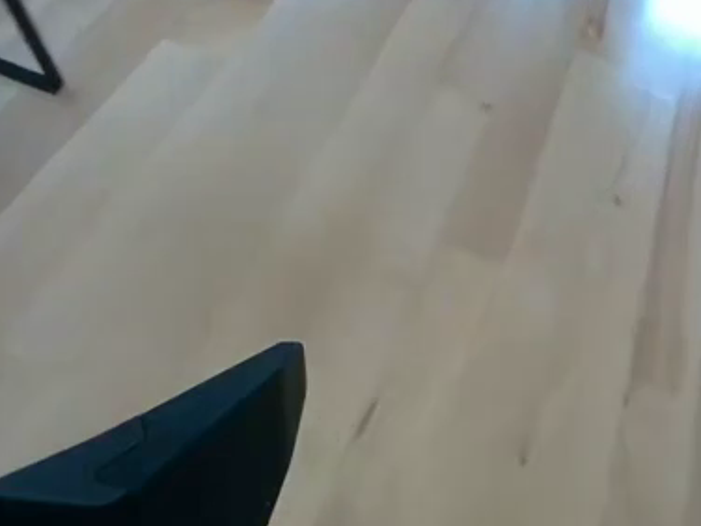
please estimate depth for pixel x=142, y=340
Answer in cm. Relative to the camera, pixel x=142, y=340 sits at a depth of 34.5cm.
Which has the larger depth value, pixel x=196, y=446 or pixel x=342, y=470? Given pixel x=196, y=446 and pixel x=342, y=470, the farther one from the lens is pixel x=342, y=470.
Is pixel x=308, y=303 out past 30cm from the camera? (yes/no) Yes
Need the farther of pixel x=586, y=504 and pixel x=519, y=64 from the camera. Of pixel x=586, y=504 and pixel x=519, y=64, the more distant from the viewpoint is pixel x=519, y=64.
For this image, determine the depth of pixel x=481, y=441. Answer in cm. The distance from the camera to pixel x=481, y=441 is 32.5cm.
